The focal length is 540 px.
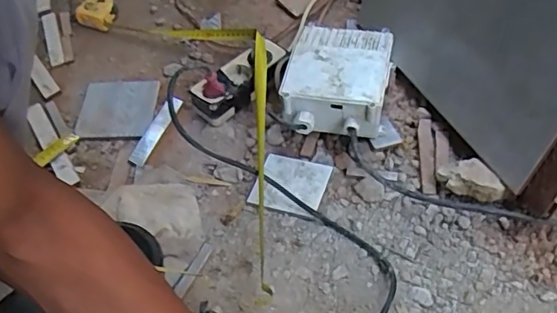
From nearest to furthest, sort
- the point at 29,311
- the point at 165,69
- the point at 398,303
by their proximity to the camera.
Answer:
the point at 29,311, the point at 398,303, the point at 165,69

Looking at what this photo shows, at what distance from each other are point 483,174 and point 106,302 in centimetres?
44.8

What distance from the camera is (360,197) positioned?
682 millimetres

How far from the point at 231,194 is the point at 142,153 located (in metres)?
0.149

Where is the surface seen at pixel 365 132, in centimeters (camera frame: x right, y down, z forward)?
(11.4, -3.2, 70.9)

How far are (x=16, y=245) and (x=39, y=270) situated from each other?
2.5 cm

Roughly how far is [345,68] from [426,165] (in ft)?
0.535

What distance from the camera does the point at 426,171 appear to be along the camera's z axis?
68.6cm

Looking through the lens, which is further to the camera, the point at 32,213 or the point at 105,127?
the point at 105,127

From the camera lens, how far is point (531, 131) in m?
0.607

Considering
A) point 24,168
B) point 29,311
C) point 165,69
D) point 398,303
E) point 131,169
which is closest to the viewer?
point 24,168

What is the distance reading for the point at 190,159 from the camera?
766 mm

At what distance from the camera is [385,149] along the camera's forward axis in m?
0.715

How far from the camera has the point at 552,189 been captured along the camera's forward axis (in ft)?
1.919

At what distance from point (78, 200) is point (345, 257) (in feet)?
1.132

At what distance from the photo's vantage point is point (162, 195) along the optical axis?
69.0 cm

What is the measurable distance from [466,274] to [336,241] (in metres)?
0.151

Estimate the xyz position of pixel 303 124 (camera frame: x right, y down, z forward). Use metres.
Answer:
(0.032, -0.042, 0.695)

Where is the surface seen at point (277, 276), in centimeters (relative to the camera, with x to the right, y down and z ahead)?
(-0.1, 13.9, 63.1)

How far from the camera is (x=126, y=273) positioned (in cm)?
39.6

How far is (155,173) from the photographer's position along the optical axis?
730 millimetres

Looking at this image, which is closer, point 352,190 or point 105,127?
point 352,190

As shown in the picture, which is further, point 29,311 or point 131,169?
point 131,169
